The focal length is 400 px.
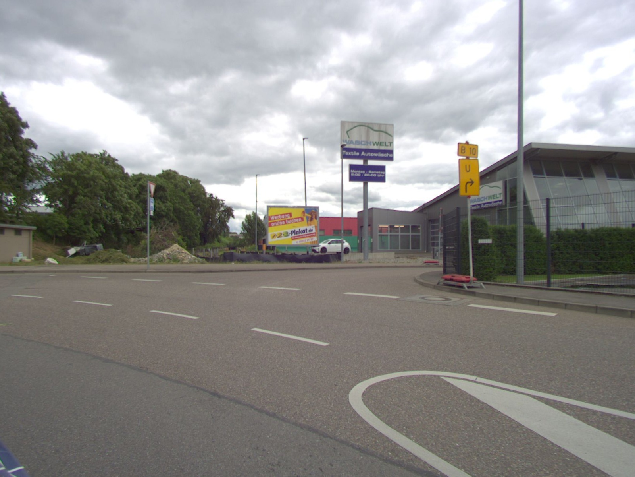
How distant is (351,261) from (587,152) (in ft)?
78.0

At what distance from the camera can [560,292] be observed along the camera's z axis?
28.5 feet

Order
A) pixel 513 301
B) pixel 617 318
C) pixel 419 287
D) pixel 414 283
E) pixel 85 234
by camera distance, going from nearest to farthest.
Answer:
pixel 617 318
pixel 513 301
pixel 419 287
pixel 414 283
pixel 85 234

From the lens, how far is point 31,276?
16565 mm

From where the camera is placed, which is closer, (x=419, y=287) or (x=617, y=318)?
(x=617, y=318)

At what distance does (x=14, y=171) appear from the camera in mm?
41115

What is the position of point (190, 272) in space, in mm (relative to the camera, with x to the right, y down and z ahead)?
(-6149, 1575, 18846)

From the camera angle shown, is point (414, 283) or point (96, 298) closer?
point (96, 298)

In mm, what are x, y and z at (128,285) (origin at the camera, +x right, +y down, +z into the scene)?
(-6476, 1551, 13278)

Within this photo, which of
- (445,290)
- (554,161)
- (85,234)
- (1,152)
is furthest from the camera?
(85,234)

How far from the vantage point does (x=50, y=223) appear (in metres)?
47.4

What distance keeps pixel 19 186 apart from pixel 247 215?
30.4 metres

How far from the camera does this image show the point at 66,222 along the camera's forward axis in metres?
48.4

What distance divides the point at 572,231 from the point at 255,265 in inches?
629

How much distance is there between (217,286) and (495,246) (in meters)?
8.36

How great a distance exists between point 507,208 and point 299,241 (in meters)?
20.4

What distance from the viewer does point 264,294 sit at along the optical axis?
1017 cm

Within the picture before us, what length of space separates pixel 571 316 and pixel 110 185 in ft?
205

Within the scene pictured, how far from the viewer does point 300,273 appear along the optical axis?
18413 millimetres

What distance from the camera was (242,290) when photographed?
11178 mm

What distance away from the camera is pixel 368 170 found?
94.7 feet

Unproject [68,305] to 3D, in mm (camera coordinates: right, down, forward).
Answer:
(-5853, 1526, 9039)

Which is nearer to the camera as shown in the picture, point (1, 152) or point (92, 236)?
point (1, 152)
